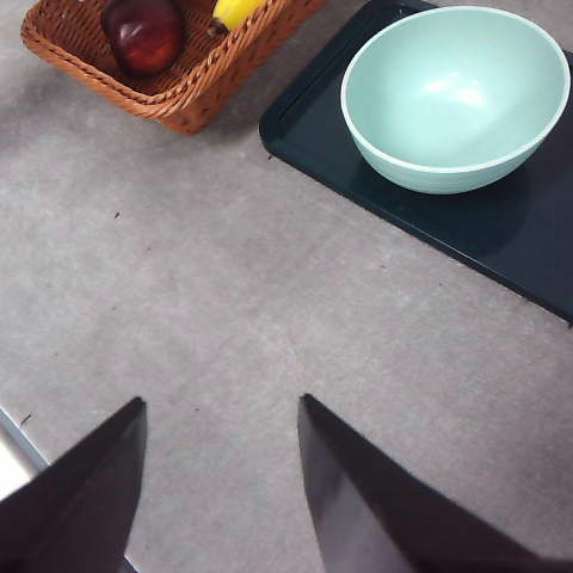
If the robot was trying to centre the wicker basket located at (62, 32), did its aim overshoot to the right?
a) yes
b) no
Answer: a
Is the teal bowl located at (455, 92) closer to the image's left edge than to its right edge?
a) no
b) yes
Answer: a
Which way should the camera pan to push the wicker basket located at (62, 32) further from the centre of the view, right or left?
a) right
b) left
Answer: a
